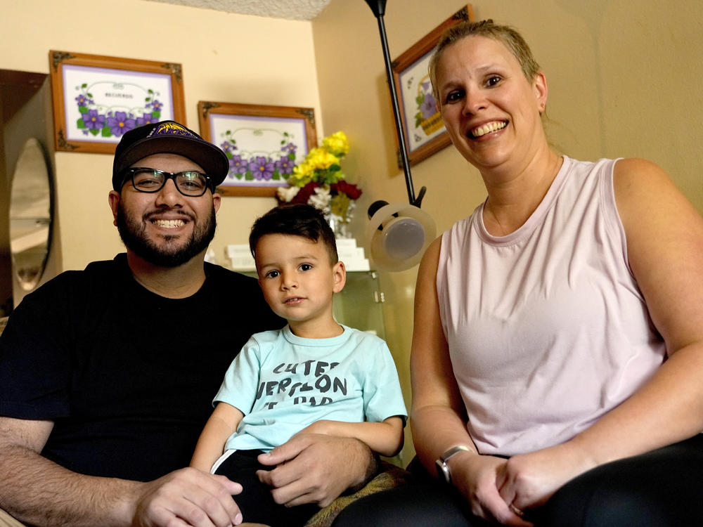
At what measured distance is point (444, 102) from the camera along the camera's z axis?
4.55ft

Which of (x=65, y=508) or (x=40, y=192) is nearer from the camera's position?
(x=65, y=508)

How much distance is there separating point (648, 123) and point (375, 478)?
1092 mm

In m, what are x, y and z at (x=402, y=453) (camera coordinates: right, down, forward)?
(0.20, 0.75, 2.77)

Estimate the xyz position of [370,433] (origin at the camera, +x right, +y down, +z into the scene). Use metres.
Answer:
(0.04, 0.34, 1.41)

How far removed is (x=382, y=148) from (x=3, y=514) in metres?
2.04

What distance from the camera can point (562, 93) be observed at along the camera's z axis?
2.01 meters

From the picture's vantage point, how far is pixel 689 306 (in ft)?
3.38

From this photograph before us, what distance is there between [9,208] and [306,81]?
1743mm

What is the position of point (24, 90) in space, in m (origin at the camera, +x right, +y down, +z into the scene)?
(-1.49, -0.79, 3.20)

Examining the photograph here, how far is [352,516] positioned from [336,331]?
0.60 m

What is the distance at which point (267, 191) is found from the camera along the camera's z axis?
3.30 m

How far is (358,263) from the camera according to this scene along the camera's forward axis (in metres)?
2.80

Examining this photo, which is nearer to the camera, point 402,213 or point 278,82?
point 402,213

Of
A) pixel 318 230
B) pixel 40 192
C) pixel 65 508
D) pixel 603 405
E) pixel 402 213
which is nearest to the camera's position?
pixel 603 405

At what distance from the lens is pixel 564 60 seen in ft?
6.54

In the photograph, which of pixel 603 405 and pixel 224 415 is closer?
pixel 603 405

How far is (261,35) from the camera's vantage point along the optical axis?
11.3ft

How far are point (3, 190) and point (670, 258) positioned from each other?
4.27 metres

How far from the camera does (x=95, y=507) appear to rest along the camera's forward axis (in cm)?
130

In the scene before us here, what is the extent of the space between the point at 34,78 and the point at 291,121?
115cm

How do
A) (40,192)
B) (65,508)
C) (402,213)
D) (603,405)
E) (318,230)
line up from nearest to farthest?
(603,405) < (65,508) < (318,230) < (402,213) < (40,192)

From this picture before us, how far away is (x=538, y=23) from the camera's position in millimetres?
2080
